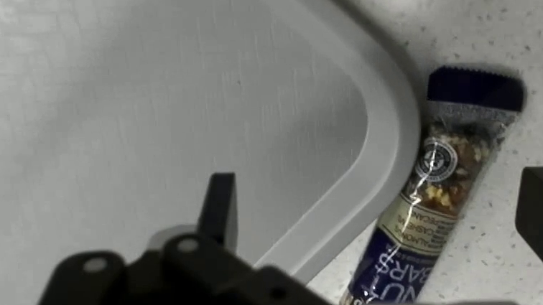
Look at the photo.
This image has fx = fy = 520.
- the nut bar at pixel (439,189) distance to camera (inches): 9.6
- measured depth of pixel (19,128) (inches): 9.6
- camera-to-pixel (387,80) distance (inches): 8.9
